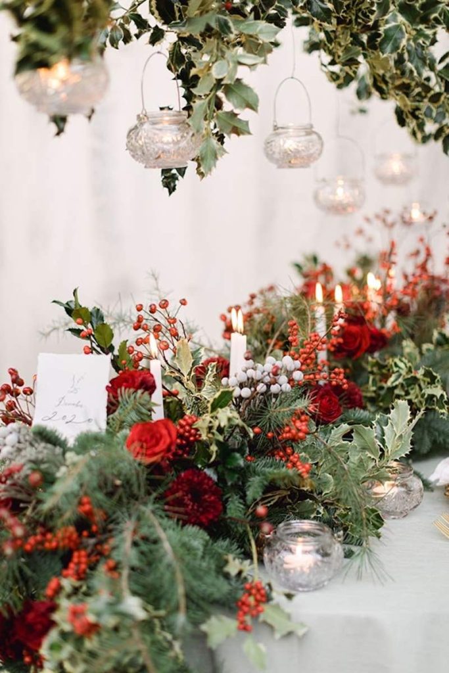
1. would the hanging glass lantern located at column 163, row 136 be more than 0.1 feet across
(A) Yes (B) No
A
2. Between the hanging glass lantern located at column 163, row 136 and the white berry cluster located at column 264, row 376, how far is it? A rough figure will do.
1 foot
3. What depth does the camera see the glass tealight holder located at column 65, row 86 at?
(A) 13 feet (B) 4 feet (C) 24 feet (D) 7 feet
B
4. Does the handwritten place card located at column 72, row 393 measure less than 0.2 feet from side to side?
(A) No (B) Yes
A
